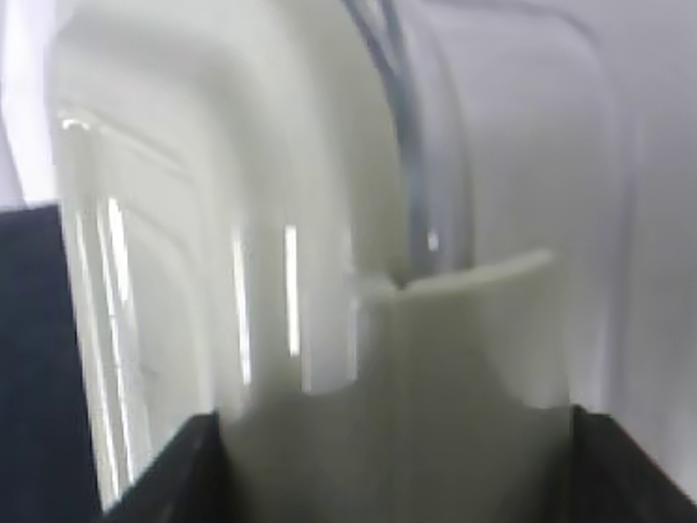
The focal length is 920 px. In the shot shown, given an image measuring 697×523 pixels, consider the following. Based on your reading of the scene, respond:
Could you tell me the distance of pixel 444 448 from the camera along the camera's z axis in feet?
0.295

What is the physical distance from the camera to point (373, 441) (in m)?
0.090

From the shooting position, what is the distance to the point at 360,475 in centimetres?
9.2

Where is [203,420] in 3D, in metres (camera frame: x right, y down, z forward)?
(-0.017, 0.019, 0.112)

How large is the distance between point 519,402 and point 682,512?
1.9 centimetres

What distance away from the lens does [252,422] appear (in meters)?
0.100

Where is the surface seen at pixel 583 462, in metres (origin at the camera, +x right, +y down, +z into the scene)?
(0.026, 0.022, 0.100)

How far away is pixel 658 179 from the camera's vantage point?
0.154 meters

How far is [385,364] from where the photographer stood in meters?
0.087

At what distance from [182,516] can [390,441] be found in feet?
0.072

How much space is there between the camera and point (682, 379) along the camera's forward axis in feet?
0.519

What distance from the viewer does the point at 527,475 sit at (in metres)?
0.095

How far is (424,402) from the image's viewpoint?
88mm

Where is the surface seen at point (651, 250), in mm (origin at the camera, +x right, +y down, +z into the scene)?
(53, -2, 159)
